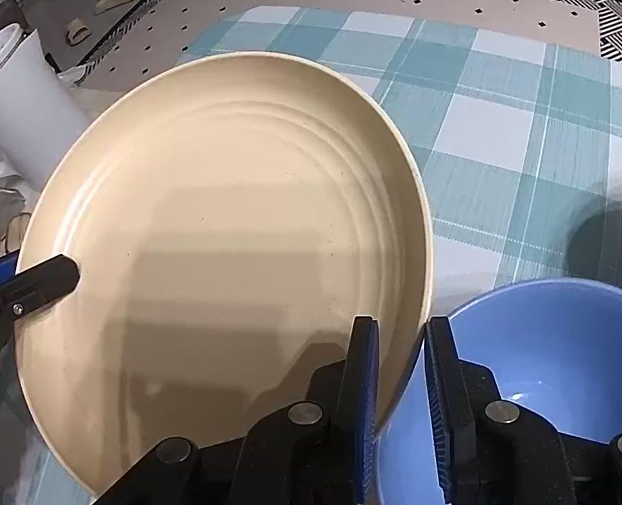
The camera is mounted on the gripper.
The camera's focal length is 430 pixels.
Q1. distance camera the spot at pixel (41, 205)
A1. Close to 0.186 m.

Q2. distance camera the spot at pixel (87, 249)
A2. Close to 0.194 m.

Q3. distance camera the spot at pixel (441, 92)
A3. Close to 0.348 m.

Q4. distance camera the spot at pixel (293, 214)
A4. Close to 0.168 m.

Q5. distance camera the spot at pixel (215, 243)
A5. Close to 0.176 m.

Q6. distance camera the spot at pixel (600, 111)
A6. Close to 0.300 m.

